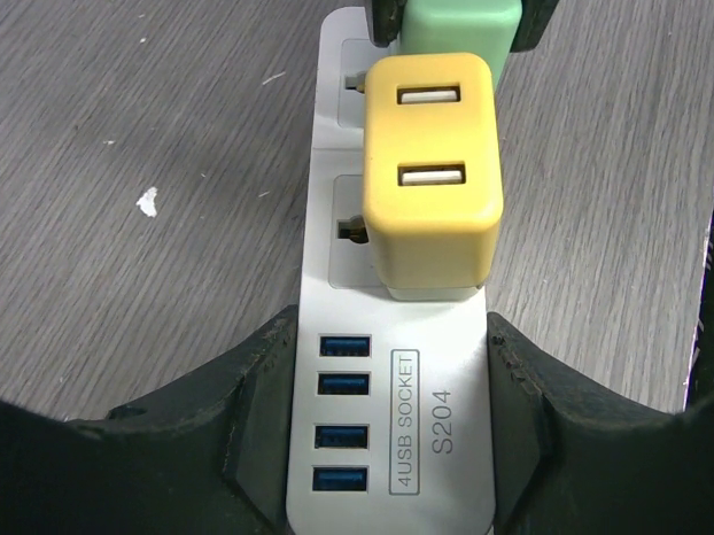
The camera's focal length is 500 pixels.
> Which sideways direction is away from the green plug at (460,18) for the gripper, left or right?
Left
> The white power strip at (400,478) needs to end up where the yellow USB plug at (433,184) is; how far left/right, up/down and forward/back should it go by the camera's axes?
Right 0.2 inches; up 2.5 inches; back 0.9 inches
